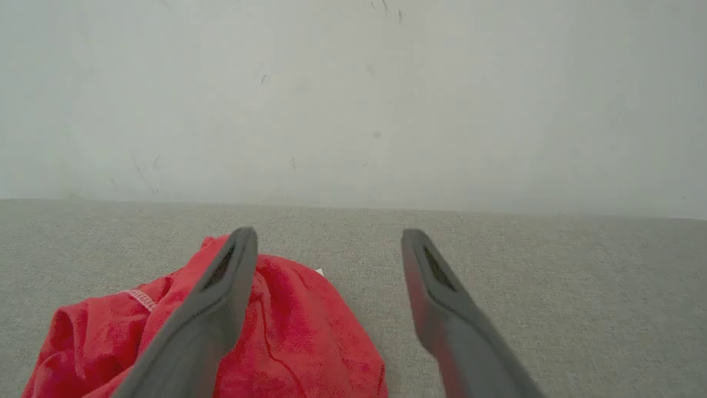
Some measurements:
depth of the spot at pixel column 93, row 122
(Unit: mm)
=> Approximately 559mm.
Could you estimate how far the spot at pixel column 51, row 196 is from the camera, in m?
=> Approximately 0.650m.
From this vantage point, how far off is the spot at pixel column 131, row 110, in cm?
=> Approximately 54.2cm.
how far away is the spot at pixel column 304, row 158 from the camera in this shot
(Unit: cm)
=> Approximately 56.1cm.
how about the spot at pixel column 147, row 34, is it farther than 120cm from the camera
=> No.
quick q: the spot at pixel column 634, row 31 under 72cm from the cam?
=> Yes.
